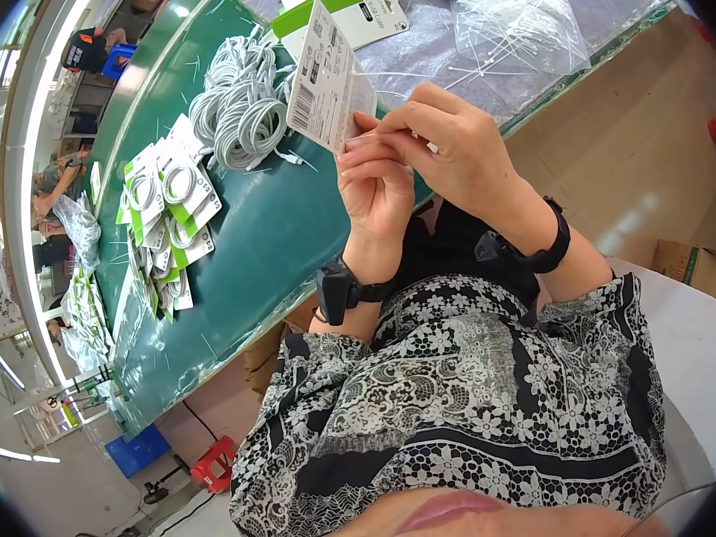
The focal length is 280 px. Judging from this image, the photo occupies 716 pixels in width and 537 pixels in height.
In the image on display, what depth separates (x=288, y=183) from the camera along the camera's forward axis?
40.8cm

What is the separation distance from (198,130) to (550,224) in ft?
1.621

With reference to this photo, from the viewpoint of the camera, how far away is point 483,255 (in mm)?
266

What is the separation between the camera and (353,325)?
362mm

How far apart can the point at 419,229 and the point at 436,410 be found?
0.530 meters

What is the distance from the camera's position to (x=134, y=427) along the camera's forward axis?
1.215 m

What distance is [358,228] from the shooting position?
290 millimetres

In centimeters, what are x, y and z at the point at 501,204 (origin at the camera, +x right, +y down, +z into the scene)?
(10.9, -4.8, 18.4)

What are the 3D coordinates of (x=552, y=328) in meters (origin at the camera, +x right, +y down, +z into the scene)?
(0.235, 0.074, 0.267)

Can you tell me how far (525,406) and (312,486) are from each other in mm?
180

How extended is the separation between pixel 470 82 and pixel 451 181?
0.217 meters

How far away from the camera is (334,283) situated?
28.3cm

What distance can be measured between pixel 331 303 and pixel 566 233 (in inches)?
9.79

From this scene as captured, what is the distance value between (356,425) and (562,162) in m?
1.133

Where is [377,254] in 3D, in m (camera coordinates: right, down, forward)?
(0.021, -0.015, 0.294)

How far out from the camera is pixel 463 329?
0.867 ft

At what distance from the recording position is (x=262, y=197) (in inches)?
16.85

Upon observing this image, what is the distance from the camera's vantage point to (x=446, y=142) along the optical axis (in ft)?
0.528
